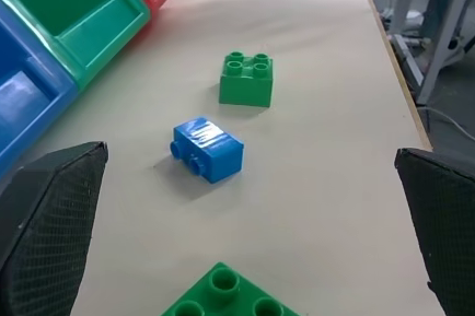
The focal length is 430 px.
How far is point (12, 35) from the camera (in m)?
0.191
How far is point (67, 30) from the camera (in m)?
0.236
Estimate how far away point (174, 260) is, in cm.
16.9
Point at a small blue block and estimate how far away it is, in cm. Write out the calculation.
Position in the image: (208, 150)
Endpoints: (174, 129), (237, 171)
Span in the image = √((237 - 174)² + (171 - 129)²) = 76 px
Physical span ≈ 3.8 cm
Distance from the camera = focal length · physical span / span in the image = 430 · 3.8 / 76 = 21.5 cm
